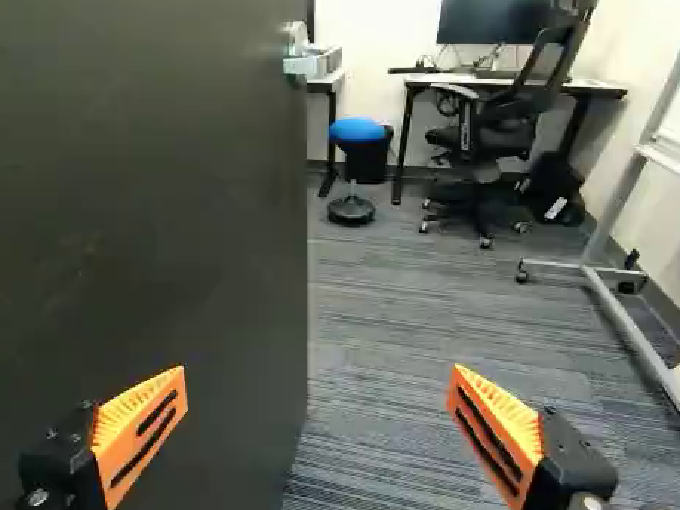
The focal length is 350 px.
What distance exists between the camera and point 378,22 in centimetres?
265.4

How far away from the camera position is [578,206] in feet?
8.12

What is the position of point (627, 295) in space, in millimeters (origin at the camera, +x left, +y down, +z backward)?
(-1397, 207, -1831)

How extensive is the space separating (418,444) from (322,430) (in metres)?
0.31

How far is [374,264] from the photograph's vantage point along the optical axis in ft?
6.55

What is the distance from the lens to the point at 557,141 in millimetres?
2863

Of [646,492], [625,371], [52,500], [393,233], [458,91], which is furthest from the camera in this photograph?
[393,233]

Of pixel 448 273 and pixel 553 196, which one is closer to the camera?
pixel 448 273

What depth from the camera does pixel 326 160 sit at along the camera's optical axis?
10.676 ft

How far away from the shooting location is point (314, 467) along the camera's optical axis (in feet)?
3.26

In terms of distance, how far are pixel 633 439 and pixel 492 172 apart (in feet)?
5.10

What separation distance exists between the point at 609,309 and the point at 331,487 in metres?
1.37

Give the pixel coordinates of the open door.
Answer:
(71, 191)

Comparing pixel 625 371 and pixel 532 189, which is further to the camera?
pixel 532 189

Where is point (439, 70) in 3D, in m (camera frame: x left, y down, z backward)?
(-0.684, -1.288, -2.726)

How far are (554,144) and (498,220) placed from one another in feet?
2.75

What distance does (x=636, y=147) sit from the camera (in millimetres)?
1523

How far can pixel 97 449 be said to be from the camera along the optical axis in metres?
0.10
